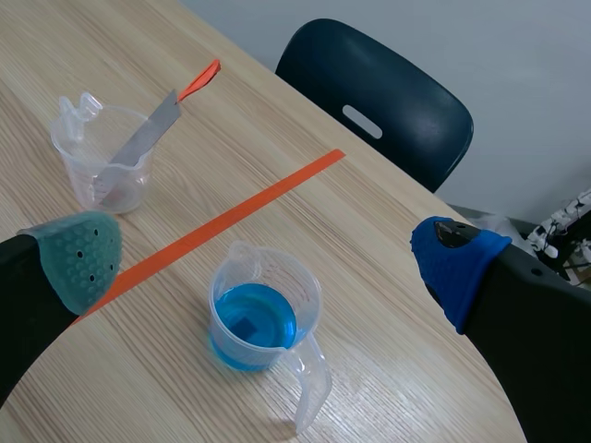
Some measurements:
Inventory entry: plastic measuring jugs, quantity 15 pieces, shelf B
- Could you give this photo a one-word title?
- Measuring
- Give the depth of the spot at (233, 26) relative to the camera. A rough figure will do. Use a full sentence.
- From the viewpoint of this photo, the spot at (233, 26) is 108 cm away.
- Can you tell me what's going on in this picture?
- Two clear plastic measuring cups, one with blue liquid and one with a grey strip in it, sit on a wooden table between two dark gripper fingers with coloured tips.
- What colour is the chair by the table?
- The chair is a dark navy blue.
- Compared with the spot at (264, 324), is the spot at (404, 169) closer to the camera? (Y/N)
- N
- what depth is the blue-liquid cup seen at (254, 323) at
A rough figure will do. Use a full sentence.
- The photo places the blue-liquid cup seen at (254, 323) at a depth of 34 cm.
- Let me know the depth of the spot at (383, 393). A rough figure will do. Use a full sentence.
- Relative to the camera, the spot at (383, 393) sits at a depth of 36 cm.
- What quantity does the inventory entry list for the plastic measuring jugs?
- 15 pieces
